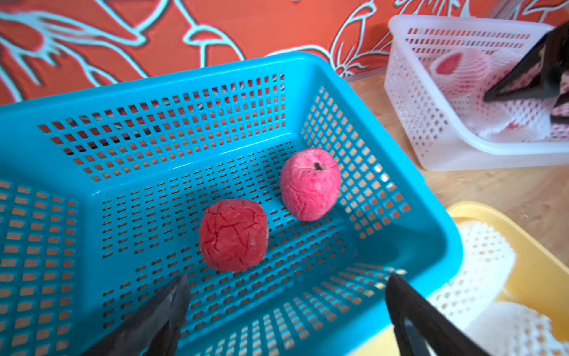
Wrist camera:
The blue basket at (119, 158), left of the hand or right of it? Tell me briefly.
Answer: Left, as far as I can tell.
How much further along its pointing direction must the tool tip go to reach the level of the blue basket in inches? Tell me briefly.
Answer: About 6.2 inches.
